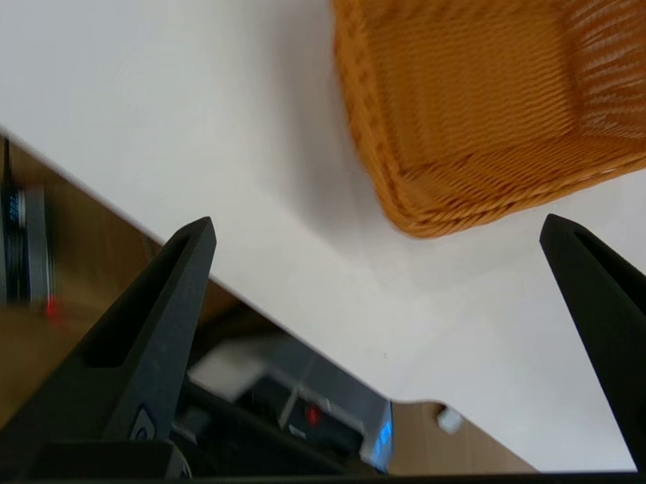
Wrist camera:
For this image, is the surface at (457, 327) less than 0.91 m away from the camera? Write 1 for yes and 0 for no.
1
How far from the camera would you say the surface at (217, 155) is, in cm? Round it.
30 cm
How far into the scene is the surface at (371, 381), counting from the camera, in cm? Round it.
36 cm
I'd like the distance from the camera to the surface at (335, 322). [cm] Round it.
34 cm
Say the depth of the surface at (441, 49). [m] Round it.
0.36 m
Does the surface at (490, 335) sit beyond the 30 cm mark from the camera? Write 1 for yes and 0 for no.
1
